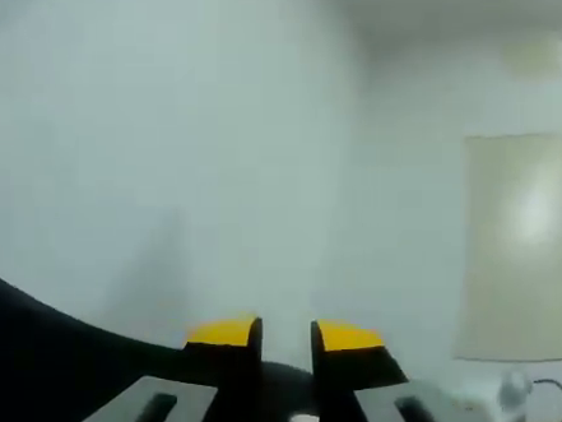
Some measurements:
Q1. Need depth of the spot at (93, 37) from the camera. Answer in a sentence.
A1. The distance between the lens and the spot at (93, 37) is 37.9 cm.

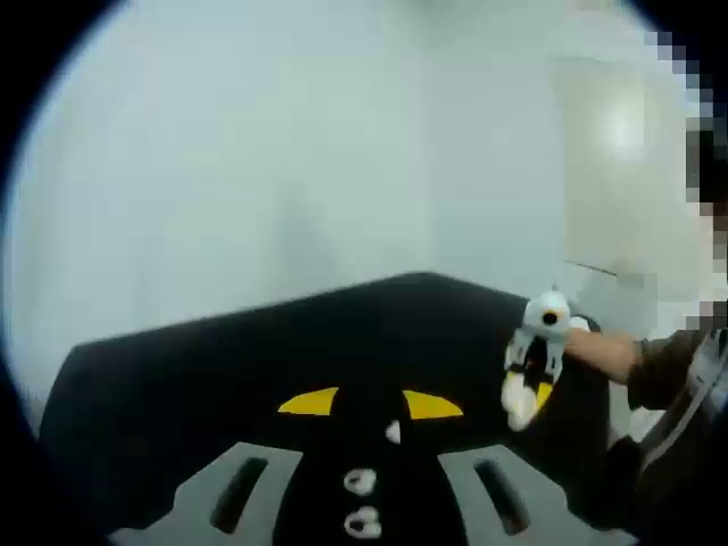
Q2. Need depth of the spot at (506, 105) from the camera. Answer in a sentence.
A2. The distance between the lens and the spot at (506, 105) is 55.3 cm.

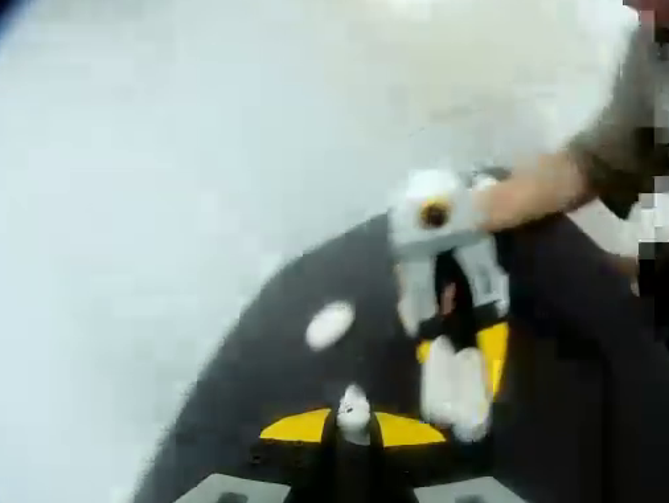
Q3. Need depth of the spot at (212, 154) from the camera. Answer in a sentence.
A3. The distance between the lens and the spot at (212, 154) is 73.0 cm.

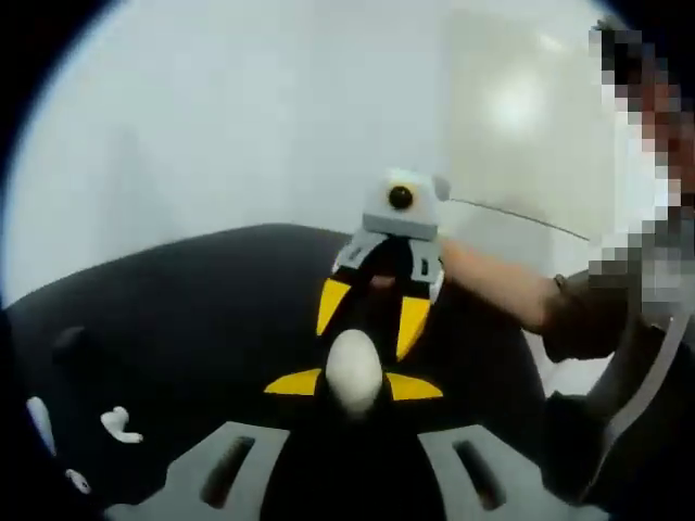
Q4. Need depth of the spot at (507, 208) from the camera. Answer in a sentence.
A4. The distance between the lens and the spot at (507, 208) is 50.5 cm.

